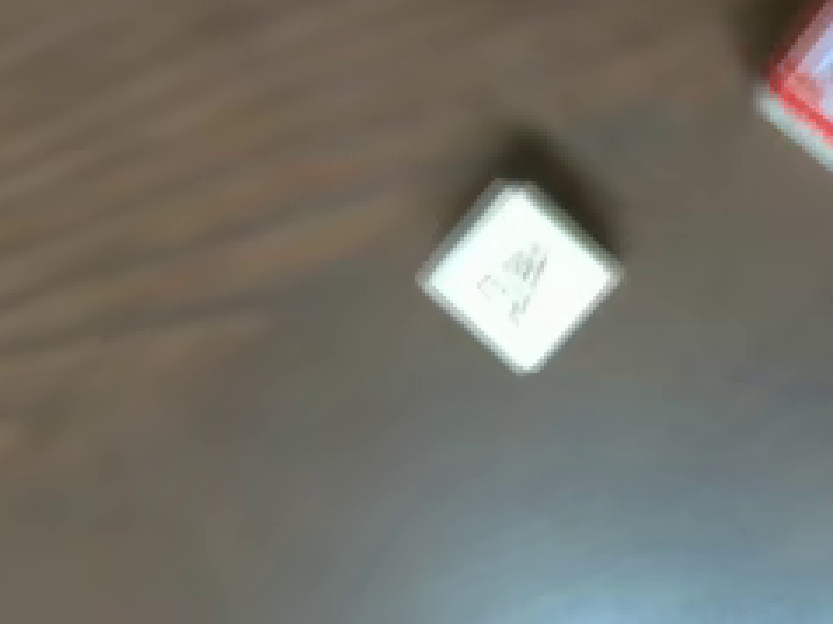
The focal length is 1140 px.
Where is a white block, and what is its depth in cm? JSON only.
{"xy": [521, 273], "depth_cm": 24.7}
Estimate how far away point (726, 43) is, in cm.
26.7
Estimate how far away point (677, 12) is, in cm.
26.7
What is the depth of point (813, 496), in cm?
27.4
